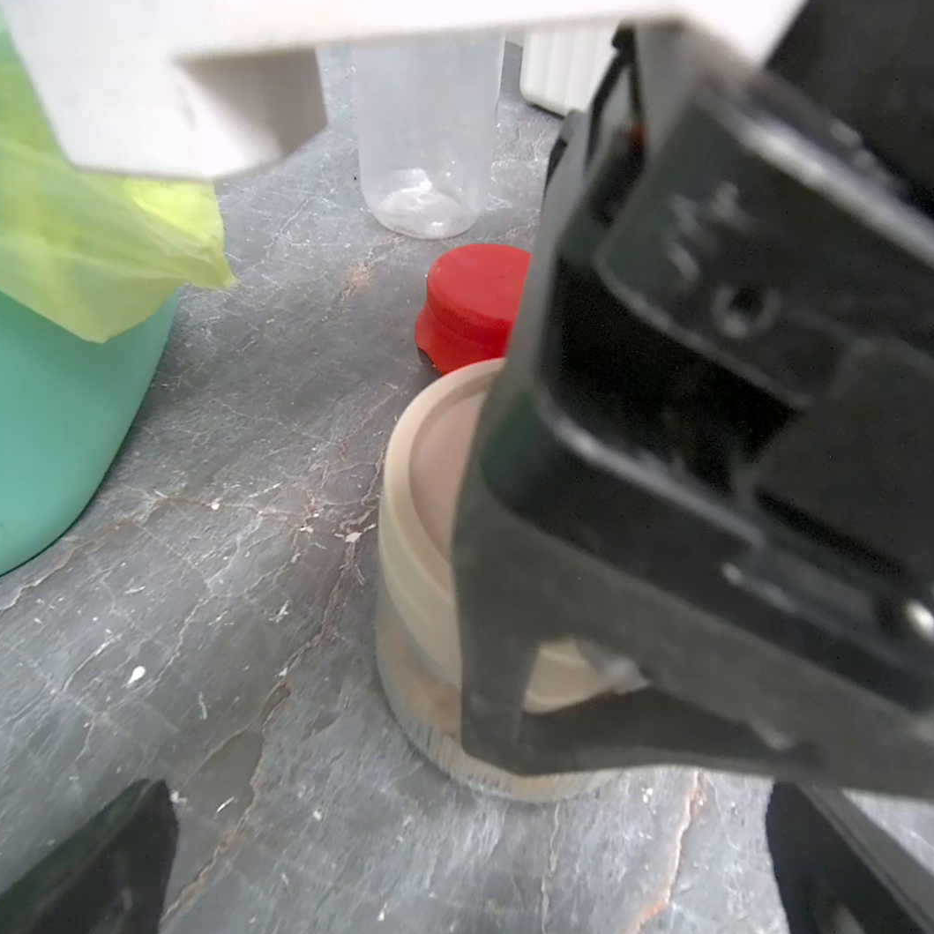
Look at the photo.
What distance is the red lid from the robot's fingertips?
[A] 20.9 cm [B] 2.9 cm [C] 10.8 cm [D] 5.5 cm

[A]

